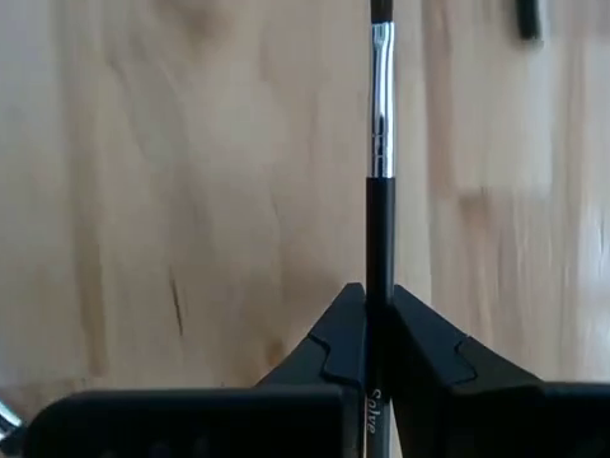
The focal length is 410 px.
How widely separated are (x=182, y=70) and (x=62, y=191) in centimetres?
4.1

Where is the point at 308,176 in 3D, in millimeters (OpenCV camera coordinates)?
(1, -14, 113)

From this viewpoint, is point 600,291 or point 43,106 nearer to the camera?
point 43,106

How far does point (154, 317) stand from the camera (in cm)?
10.7

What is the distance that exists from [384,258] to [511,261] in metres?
0.058

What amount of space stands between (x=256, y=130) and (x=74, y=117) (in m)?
0.043

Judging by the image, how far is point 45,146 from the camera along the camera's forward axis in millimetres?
102

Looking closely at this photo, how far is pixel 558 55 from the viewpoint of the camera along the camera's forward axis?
126 mm

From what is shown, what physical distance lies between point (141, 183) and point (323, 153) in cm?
4.7

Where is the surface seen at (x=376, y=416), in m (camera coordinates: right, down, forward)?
(0.016, 0.041, 0.088)

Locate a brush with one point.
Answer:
[380, 129]

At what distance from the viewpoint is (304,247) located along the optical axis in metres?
0.113

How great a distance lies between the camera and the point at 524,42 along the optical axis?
12.3 centimetres

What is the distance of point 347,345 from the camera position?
70 millimetres

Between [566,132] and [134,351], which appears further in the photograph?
[566,132]

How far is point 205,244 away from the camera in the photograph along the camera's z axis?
10.9 centimetres

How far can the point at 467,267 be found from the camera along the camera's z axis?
0.121 metres
